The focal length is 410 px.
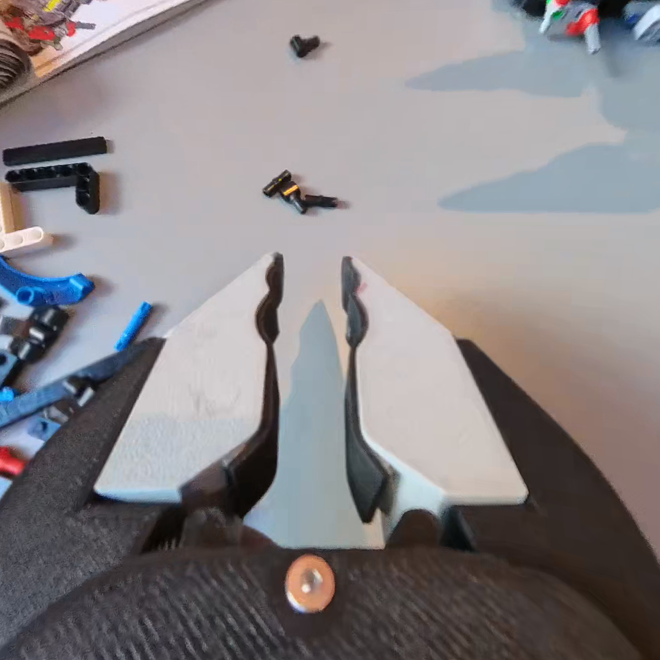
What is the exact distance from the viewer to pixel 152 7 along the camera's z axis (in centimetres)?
20.3

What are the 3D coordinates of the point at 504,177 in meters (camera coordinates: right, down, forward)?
(0.088, -0.079, 0.206)

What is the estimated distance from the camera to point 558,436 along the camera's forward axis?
2.99 inches

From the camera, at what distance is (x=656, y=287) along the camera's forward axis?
0.201 metres

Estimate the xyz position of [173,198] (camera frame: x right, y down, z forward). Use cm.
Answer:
(-7.7, -6.5, 19.2)

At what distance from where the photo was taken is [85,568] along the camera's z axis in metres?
0.056

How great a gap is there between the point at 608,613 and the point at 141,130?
237 mm

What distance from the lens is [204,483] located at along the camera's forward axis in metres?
0.067

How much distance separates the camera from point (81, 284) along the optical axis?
17.5cm

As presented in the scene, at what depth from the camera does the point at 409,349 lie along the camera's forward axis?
9.3 centimetres

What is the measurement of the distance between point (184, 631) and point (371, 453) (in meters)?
0.036

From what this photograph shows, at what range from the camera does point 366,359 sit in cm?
9.0

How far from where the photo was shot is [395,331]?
9.8 cm

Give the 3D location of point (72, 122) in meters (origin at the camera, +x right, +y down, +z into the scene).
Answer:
(-0.132, -0.107, 0.195)
